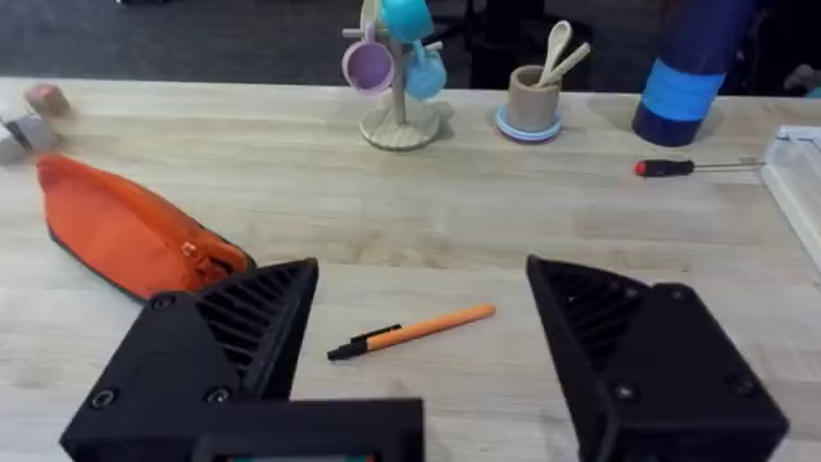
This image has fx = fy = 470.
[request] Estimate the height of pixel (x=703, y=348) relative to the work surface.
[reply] about 268 mm
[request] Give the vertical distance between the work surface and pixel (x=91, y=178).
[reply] about 92 mm
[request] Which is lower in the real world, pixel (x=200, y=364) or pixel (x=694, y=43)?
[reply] pixel (x=694, y=43)
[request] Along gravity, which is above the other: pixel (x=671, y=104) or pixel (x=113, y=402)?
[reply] pixel (x=113, y=402)
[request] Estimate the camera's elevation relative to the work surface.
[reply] about 354 mm
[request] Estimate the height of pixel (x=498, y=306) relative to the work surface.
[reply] about 0 mm
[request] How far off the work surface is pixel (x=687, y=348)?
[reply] about 268 mm
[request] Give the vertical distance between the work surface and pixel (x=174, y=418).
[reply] about 272 mm
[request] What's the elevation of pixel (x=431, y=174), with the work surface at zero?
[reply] about 0 mm
